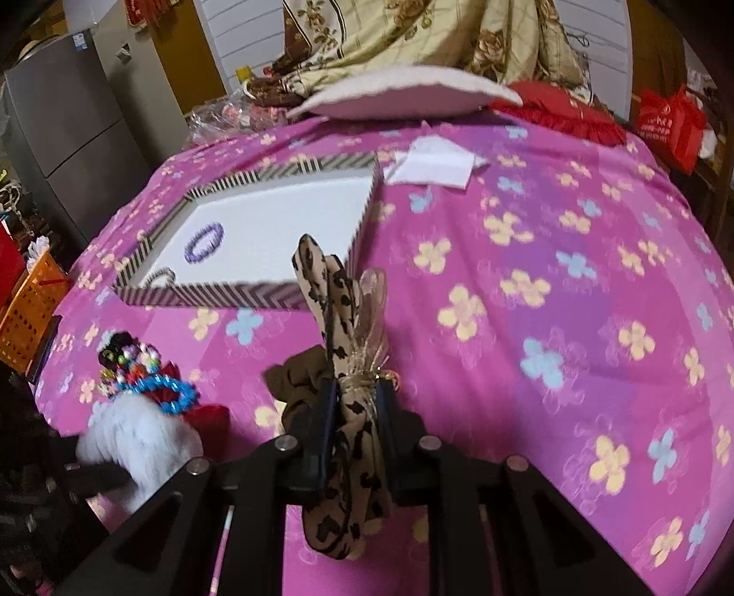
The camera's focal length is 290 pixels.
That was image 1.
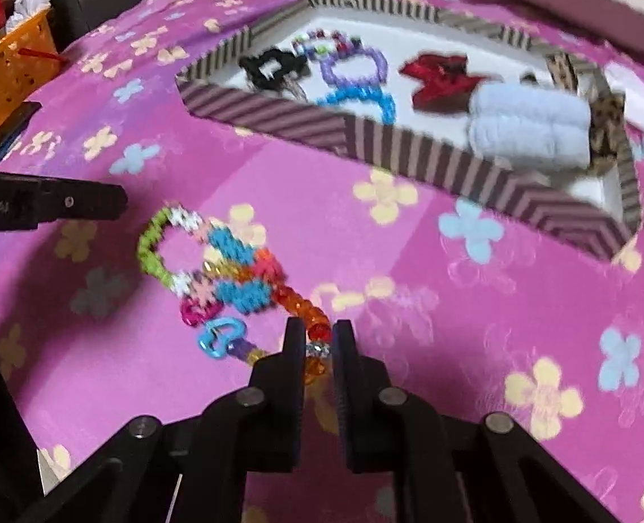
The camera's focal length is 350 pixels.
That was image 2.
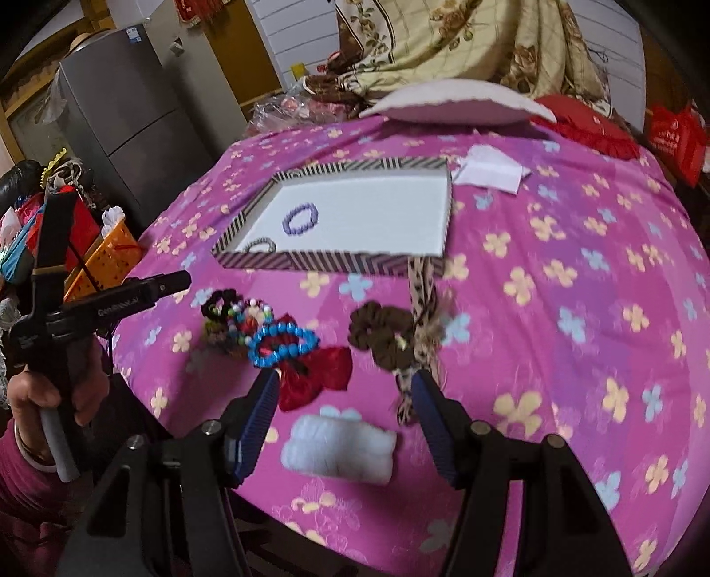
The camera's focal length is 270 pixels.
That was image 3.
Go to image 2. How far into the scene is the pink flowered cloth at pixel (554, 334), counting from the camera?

The depth is 14.4 cm.

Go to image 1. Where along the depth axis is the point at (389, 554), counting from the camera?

Somewhere near 11.2 cm.

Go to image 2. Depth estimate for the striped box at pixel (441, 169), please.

About 17.8 cm.

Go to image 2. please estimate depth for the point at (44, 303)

Close to 17.2 cm.

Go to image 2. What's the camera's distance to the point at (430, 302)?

That's 16.1 cm.

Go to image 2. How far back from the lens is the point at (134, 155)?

23.6 cm.

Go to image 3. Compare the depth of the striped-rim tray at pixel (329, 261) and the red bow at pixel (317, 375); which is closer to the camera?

Should be the red bow.

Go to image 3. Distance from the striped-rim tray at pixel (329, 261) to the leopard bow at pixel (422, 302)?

approx 13.2 cm

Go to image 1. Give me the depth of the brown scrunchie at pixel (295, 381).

Depth: 14.1 cm.

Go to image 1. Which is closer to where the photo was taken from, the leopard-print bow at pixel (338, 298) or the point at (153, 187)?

The leopard-print bow at pixel (338, 298) is closer.

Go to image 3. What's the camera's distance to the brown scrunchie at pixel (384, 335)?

Looks like 22.9 cm.

